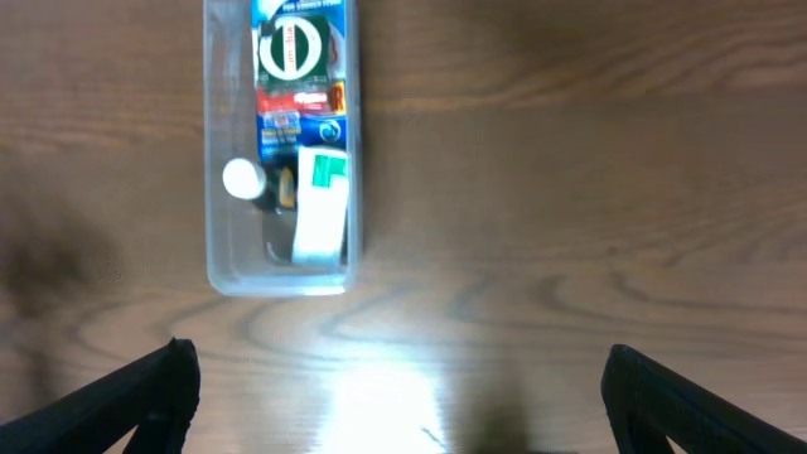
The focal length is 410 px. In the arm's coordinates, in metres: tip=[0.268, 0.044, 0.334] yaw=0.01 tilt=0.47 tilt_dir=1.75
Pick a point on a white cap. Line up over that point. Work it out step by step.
White cap: at (245, 175)
Spot straight below the gripper: (430, 268)
Offset right in the image ≈ -0.149 m
Offset up in the image ≈ 0.083 m
Image right, in the arm's axes = (cos(yaw), sin(yaw)) = (cos(0.01), sin(0.01)) = (1.000, 0.010)
Image up, in the arm's axes = (-sin(yaw), cos(yaw)) = (-0.010, 1.000)
Move = offset right * image right + offset up * image up = -0.149 * (1.000, 0.010) + 0.083 * (-0.010, 1.000) = (-0.150, 0.082) m
Target = tip + move = (0.268, 0.044) + (-0.150, 0.082) = (0.118, 0.126) m
Distance to move = sqrt((-0.150)^2 + 0.082^2) = 0.171 m
Lined up to begin with (within 0.02 m)? 0.171 >= 0.02, so no
